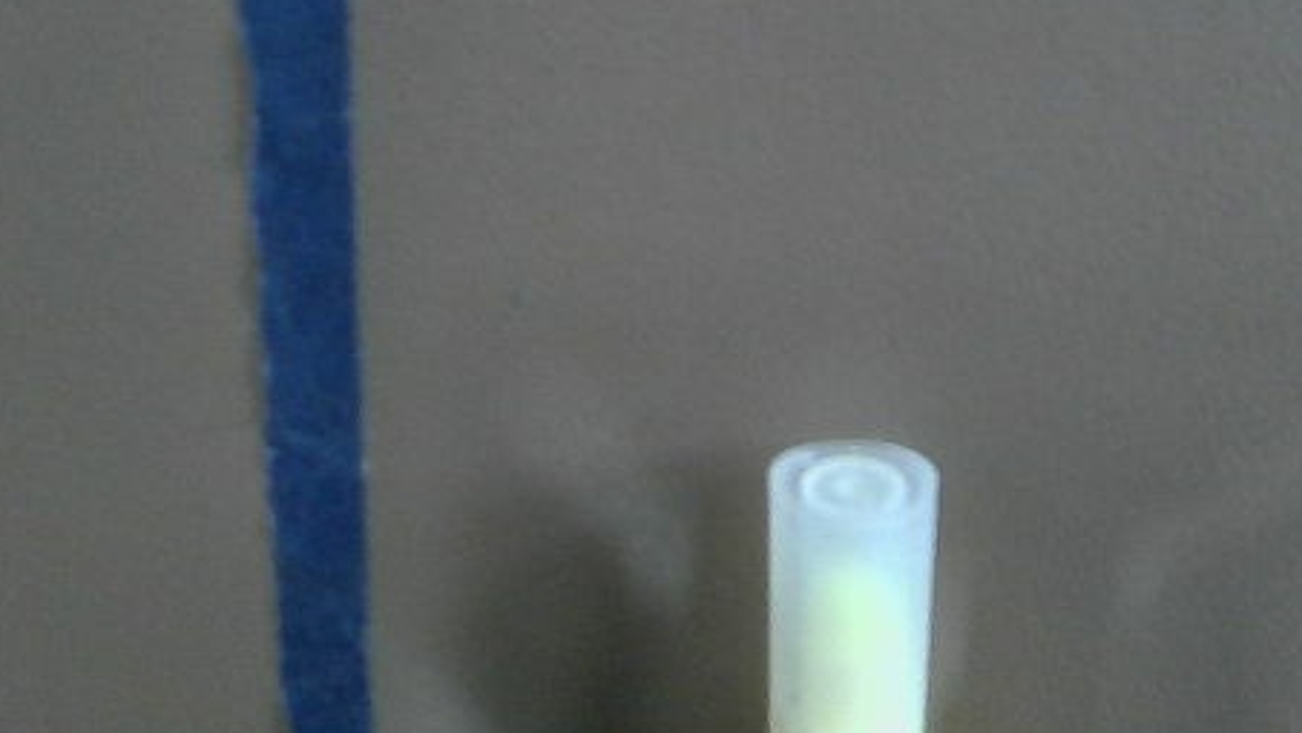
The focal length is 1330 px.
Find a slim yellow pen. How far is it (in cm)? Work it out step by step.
Location: (852, 507)
Opposite edges: (771, 697), (924, 697)
Size in the image = 924 - 771 = 153 px
True size: about 1.5 cm
Distance = focal length * true size / size in the image = 1330 * 1.5 / 153 = 13.0 cm
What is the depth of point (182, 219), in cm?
12.7
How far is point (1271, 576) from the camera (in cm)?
13.5
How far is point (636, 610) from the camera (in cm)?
14.0
